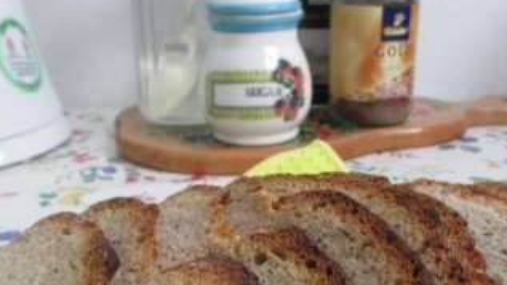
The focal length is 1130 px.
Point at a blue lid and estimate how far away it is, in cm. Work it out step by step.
Pixel: (256, 23)
Edges: (211, 24), (301, 20)
Apparent size = sqrt((301 - 211)**2 + (24 - 20)**2) = 90 px
True size ~ 7.3 cm
Distance from the camera = focal length * true size / apparent size = 1130 * 7.3 / 90 = 91.7 cm
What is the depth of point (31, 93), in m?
0.980
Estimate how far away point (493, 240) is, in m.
0.655
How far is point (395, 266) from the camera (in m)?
0.587
